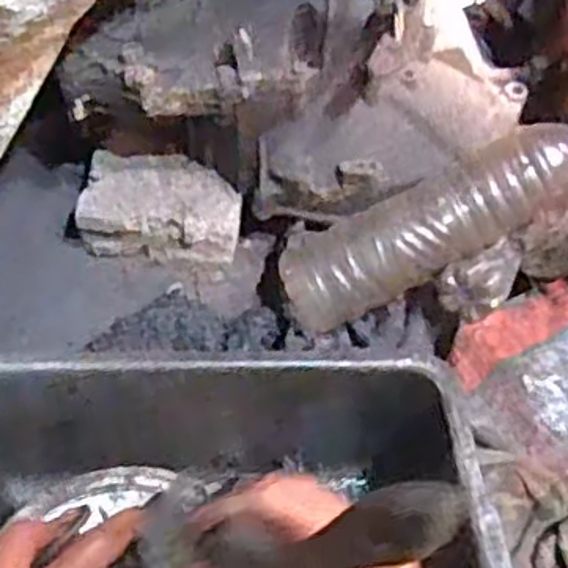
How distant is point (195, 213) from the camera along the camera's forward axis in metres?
0.91

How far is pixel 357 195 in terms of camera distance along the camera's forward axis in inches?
34.22

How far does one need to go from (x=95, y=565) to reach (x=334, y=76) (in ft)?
1.85

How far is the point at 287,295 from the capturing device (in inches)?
34.21

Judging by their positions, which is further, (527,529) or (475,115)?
(475,115)

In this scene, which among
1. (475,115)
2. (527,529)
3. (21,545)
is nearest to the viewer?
(21,545)

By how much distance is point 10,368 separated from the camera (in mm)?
520

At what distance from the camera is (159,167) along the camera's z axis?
3.083 ft

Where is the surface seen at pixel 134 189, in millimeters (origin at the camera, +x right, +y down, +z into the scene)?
(-152, -96, 917)

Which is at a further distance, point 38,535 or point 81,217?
point 81,217

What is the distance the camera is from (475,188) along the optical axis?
81.0 cm

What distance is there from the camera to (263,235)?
962 mm

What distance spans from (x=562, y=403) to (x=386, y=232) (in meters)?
0.21

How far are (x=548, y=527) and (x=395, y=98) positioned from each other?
40.1 centimetres

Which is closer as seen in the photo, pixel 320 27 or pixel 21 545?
pixel 21 545

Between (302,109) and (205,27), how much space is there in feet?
0.38

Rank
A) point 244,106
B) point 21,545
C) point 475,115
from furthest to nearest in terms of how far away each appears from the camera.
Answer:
point 475,115
point 244,106
point 21,545

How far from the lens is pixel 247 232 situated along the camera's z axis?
95.4cm

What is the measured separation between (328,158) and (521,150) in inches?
6.95

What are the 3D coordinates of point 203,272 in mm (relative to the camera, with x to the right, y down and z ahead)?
(-83, -12, 942)

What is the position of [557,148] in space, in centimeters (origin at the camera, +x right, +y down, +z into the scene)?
(23.9, -11.8, 80.1)

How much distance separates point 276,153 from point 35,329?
0.972 ft

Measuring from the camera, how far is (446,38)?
35.12 inches
